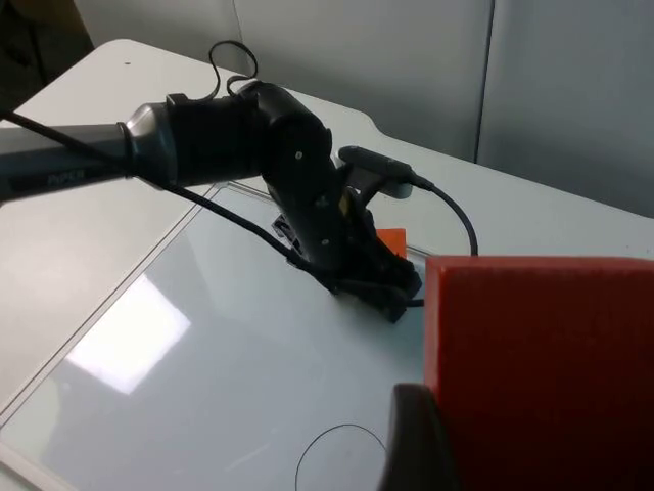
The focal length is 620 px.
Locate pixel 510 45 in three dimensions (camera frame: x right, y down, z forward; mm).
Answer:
(205, -242, 698)

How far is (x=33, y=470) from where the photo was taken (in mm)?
572

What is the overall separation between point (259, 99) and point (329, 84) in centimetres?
50.4

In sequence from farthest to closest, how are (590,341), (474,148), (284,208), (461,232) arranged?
(474,148)
(461,232)
(284,208)
(590,341)

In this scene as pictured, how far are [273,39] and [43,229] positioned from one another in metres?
0.421

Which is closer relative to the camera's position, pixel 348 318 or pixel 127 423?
pixel 127 423

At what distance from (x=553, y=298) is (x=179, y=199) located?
2.354 feet

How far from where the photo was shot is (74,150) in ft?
1.236

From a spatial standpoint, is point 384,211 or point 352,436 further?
point 384,211

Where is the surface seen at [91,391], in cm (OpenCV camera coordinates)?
(-23.0, 12.5, 61.4)

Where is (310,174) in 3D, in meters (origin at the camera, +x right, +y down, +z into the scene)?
(-0.012, -0.065, 0.450)

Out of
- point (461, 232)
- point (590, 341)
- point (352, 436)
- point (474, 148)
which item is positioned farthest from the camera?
point (474, 148)

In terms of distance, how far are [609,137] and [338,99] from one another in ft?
1.260

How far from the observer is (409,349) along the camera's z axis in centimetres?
60.5

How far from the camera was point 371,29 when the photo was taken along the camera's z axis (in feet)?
2.613

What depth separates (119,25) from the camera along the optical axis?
1.123 meters

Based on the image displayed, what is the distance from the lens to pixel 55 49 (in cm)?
217.4

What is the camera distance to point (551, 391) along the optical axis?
3.99 inches

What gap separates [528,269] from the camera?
0.101 m

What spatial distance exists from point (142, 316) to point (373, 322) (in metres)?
0.246

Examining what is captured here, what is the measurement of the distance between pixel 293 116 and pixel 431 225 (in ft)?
1.082

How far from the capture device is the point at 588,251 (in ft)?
2.198
